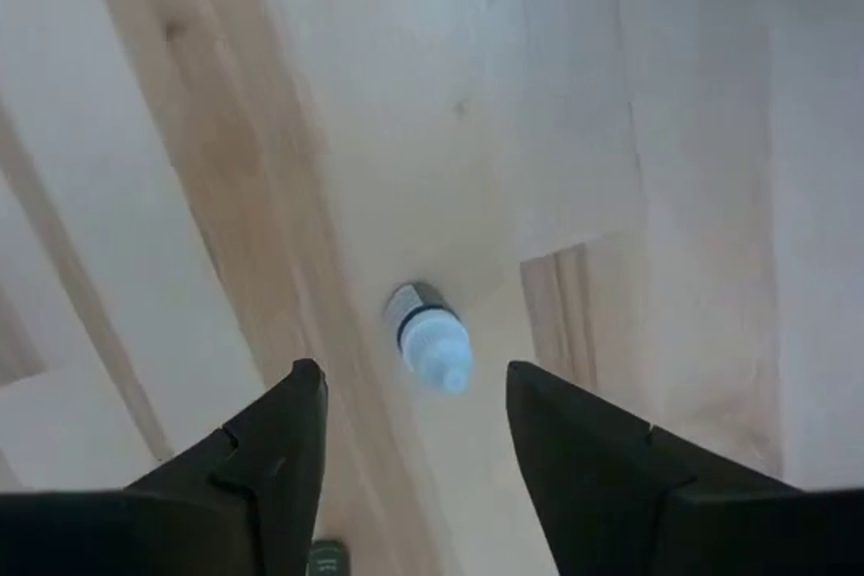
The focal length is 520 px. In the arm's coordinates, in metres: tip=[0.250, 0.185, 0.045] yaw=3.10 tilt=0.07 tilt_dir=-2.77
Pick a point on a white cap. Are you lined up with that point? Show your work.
White cap: at (436, 336)
Where the gripper would land: (395, 305)
Error right in the image ≈ 0.008 m
Error up in the image ≈ -0.002 m
Image right, in the arm's axes = (cos(yaw), sin(yaw)) = (cos(3.10), sin(3.10)) = (-0.999, 0.042)
Image up, in the arm's axes = (-sin(yaw), cos(yaw)) = (-0.042, -0.999)
Move = error right × image right + error up × image up = 0.008 × (-0.999, 0.042) + (-0.002) × (-0.042, -0.999) = (-0.008, 0.002) m
New position = tip + move = (0.250, 0.185) + (-0.008, 0.002) = (0.242, 0.187) m
Distance to move = √((-0.008)² + 0.002²) = 0.008 m
Lined up (within 0.02 m)? 0.008 < 0.02, so yes
